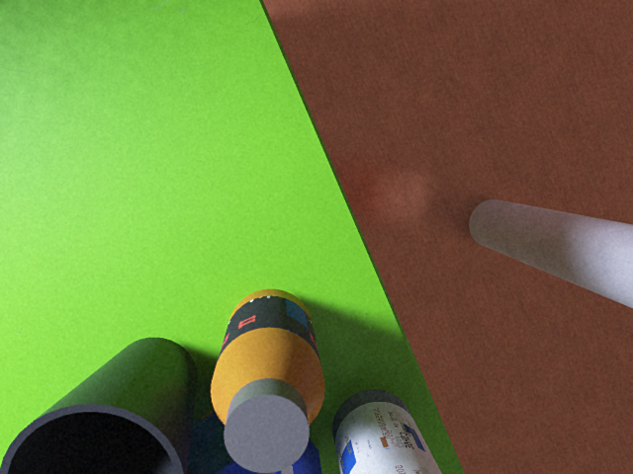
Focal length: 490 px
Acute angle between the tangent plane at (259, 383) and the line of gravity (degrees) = 2°
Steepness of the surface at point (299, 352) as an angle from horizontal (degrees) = 65°
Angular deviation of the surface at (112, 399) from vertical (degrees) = 6°
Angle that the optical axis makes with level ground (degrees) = 80°
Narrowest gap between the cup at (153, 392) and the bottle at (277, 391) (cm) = 1.5 cm
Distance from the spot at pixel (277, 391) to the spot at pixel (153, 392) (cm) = 6.3 cm
